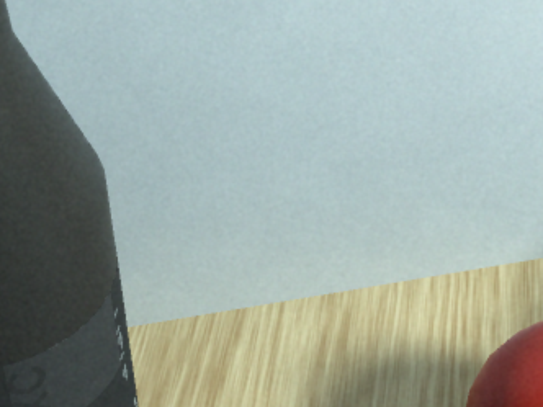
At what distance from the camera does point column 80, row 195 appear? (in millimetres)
around 297 mm
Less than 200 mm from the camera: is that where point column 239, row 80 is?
nope
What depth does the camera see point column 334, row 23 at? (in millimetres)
around 399 mm
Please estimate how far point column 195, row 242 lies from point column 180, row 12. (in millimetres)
around 88 mm
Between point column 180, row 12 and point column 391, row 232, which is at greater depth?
point column 391, row 232
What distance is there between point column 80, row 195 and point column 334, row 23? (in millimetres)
around 128 mm
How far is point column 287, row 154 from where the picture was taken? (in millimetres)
around 428 mm
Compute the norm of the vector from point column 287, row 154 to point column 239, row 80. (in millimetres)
around 33 mm
